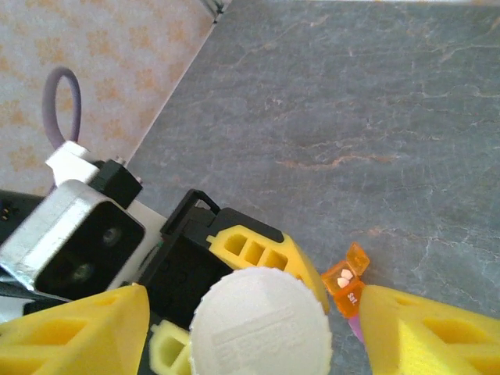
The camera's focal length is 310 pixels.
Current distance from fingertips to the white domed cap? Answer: 0.9 cm
